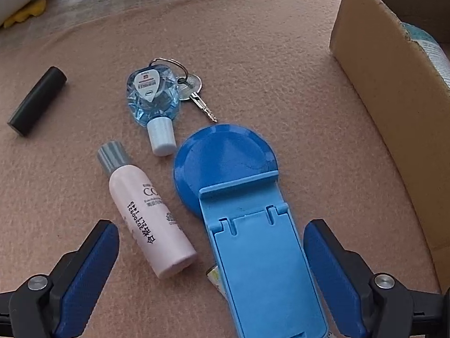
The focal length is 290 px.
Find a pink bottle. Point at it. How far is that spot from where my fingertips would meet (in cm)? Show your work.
Where the fingertips would meet: pixel (211, 221), depth ≈ 13.1 cm
Pink bottle: pixel (169, 252), depth ≈ 10.8 cm
Forward = object depth - fingertip depth = 10.8 - 13.1 = -2.3 cm
Right of the fingertips ≈ -1.6 cm
Down from the fingertips ≈ 0.7 cm
Straight-line distance = √(forward² + right² + down²) = √((-2.3)² + (-1.6)² + 0.7²) = 2.9 cm
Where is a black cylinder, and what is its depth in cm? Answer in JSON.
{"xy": [52, 82], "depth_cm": 16.9}
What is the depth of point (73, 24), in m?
0.224
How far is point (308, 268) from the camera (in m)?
0.104
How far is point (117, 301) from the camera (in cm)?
11.5
